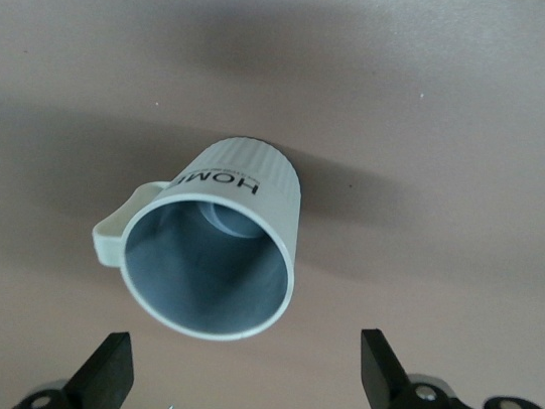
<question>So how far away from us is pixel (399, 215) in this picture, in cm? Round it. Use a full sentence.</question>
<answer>Along the camera's viewing axis, pixel (399, 215) is 26 centimetres out.</answer>
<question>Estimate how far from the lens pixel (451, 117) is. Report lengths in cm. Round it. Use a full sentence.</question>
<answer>From the viewpoint of this photo, pixel (451, 117) is 23 centimetres away.</answer>
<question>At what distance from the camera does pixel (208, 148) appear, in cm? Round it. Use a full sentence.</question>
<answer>Pixel (208, 148) appears at a camera distance of 25 centimetres.</answer>
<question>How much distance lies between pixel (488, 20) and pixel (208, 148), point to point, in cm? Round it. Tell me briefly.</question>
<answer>Straight-line distance, pixel (488, 20) to pixel (208, 148): 18 centimetres.</answer>
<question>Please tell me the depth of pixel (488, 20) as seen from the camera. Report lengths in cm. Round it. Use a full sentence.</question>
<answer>The depth of pixel (488, 20) is 21 centimetres.</answer>
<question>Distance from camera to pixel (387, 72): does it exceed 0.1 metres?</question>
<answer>Yep</answer>
